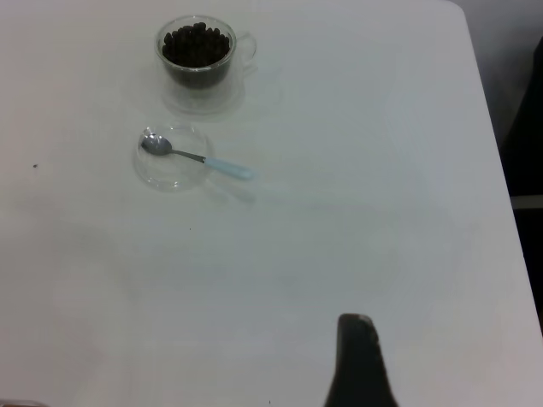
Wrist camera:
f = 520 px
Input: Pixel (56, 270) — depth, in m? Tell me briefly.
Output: In this image, the depth of pixel (56, 270) is roughly 0.493 metres.
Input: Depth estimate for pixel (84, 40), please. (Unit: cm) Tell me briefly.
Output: Pixel (84, 40) lies at roughly 66.3 centimetres from the camera.
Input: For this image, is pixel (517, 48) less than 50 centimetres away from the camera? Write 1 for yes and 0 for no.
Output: 0
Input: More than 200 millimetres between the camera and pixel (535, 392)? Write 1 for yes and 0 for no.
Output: 1
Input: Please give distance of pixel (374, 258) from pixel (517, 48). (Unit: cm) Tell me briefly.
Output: Going straight from pixel (374, 258) to pixel (517, 48) covers 58.4 centimetres.
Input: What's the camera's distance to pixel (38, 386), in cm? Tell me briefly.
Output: From the viewpoint of this photo, pixel (38, 386) is 43.8 centimetres away.
